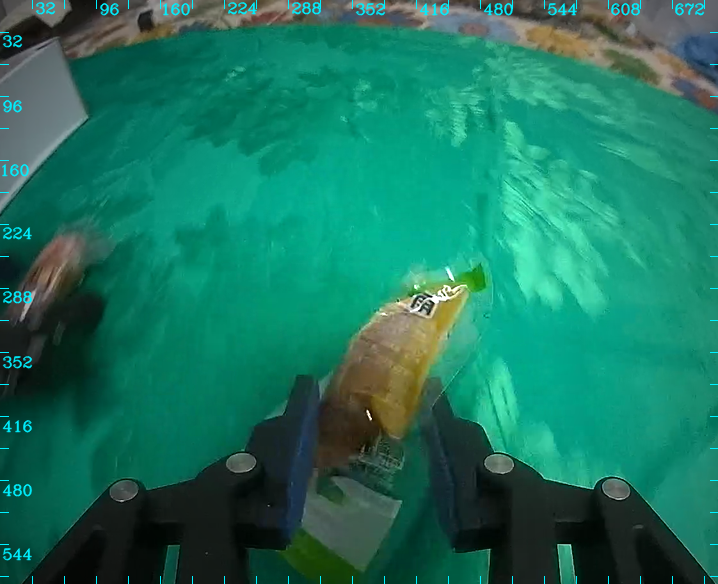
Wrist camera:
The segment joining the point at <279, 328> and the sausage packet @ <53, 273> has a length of 12.1 centimetres.
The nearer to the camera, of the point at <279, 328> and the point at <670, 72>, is the point at <279, 328>.
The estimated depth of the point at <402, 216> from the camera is 19.8 centimetres.
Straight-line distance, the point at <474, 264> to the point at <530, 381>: 6.1 centimetres.
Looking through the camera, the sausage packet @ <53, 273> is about 15.3 centimetres away.
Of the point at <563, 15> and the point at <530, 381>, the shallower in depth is the point at <530, 381>.
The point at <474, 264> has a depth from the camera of 17.8 centimetres.
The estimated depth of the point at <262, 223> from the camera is 20.0 centimetres.
